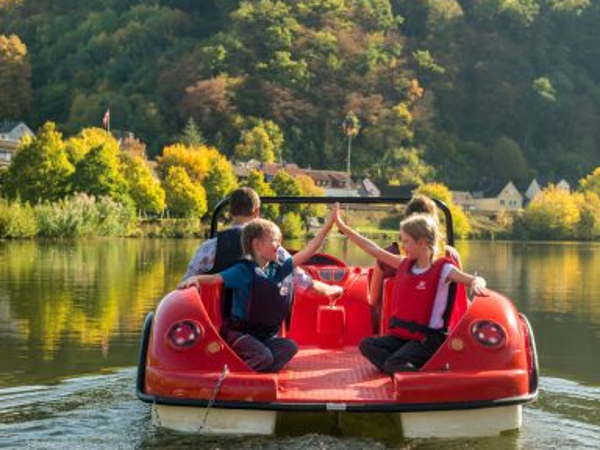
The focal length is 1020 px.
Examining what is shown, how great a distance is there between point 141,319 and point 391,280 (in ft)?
25.0

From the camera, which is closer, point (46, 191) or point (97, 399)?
point (97, 399)

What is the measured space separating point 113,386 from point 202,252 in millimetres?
1955

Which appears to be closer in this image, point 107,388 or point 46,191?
point 107,388

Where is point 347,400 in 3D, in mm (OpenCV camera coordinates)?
(307, 1136, 6640)

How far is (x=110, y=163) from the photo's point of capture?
58311 millimetres

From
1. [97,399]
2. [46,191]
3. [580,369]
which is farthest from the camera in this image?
[46,191]

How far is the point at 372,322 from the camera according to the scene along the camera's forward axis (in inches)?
358

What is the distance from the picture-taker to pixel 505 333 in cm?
722

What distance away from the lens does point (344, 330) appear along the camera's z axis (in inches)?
361

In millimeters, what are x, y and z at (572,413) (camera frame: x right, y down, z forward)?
(2247, 1552, 8525)

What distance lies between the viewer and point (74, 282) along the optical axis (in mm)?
22779

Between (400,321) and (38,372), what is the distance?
423 centimetres

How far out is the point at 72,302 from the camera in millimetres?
17979

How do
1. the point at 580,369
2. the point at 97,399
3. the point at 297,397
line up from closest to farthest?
the point at 297,397 < the point at 97,399 < the point at 580,369

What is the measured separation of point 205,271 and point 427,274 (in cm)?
172

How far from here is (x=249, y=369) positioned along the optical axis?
7.08 metres

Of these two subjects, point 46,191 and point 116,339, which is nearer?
point 116,339

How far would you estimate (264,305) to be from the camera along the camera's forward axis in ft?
24.7

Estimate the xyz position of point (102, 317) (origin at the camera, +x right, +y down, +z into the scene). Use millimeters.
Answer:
(-3019, 1419, 15545)

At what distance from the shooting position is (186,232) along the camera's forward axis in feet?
201

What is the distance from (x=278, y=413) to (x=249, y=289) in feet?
3.47

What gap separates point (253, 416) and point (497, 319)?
1868 millimetres
